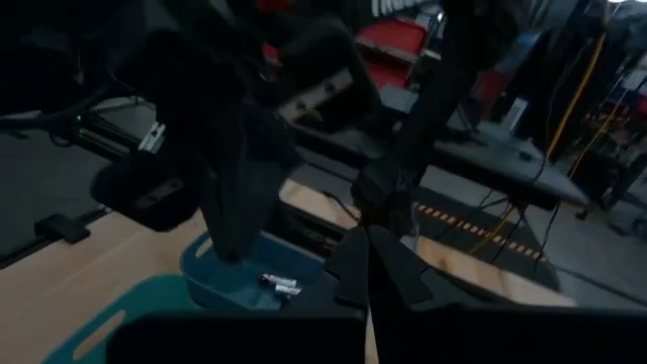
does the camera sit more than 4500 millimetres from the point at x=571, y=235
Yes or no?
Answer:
no
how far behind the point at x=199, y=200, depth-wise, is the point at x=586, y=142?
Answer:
by 3401 millimetres
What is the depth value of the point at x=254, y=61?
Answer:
Estimated at 206 millimetres.
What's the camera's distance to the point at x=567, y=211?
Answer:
About 3318 millimetres from the camera.
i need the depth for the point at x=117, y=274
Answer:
Somewhere near 388 millimetres.
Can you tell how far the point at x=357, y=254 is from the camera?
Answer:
I'd estimate 83 millimetres.
